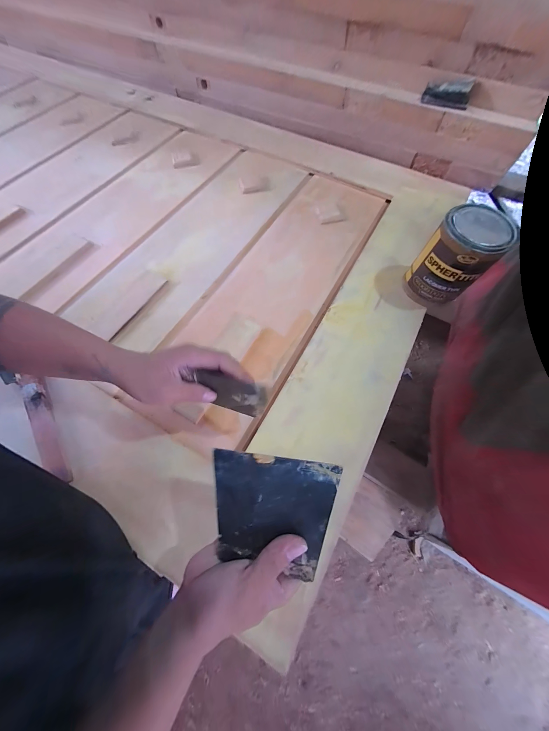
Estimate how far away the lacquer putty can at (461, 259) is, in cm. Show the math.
Edge pixels: (408, 296), (499, 210)
True size ≈ 21.9 cm
Apparent size = sqrt((499 - 408)^2 + (296 - 210)^2) = 125 px
Focal length ≈ 240 px
Distance from the camera = focal length * true size / apparent size = 240 * 21.9 / 125 = 42.0 cm
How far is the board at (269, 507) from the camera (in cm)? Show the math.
Edge pixels: (289, 458), (289, 577)
True size ≈ 10.6 cm
Apparent size = 577 - 458 = 119 px
Distance from the camera = focal length * true size / apparent size = 240 * 10.6 / 119 = 21.4 cm
